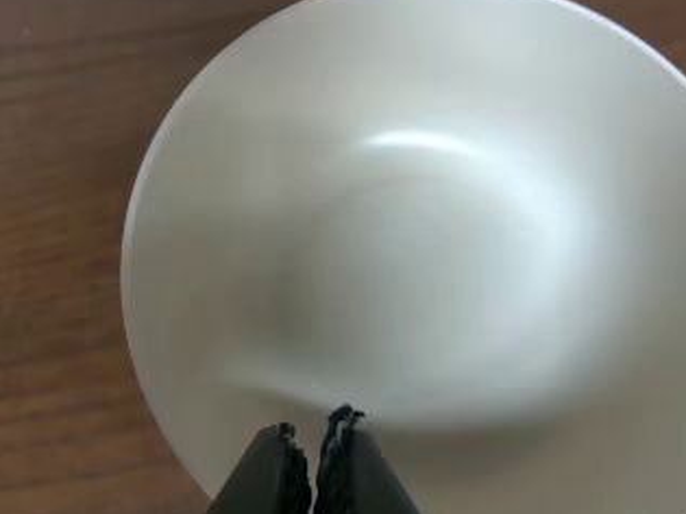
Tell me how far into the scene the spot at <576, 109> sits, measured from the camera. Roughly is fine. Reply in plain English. The camera is separated from the spot at <576, 109> by 22 cm.
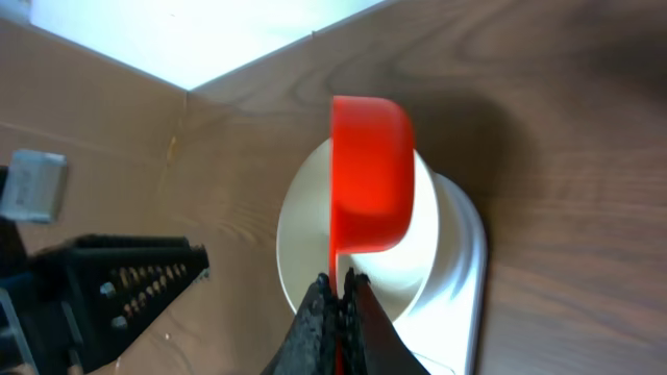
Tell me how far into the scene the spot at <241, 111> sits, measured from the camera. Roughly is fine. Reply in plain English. The camera is separated from the spot at <241, 111> by 68 cm.
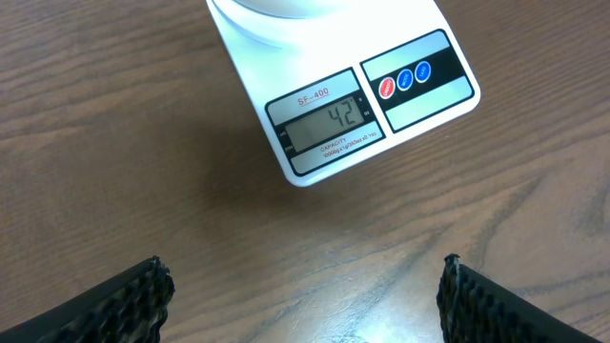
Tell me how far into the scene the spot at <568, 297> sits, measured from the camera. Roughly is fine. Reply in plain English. The camera is separated from the spot at <568, 297> by 21 cm.
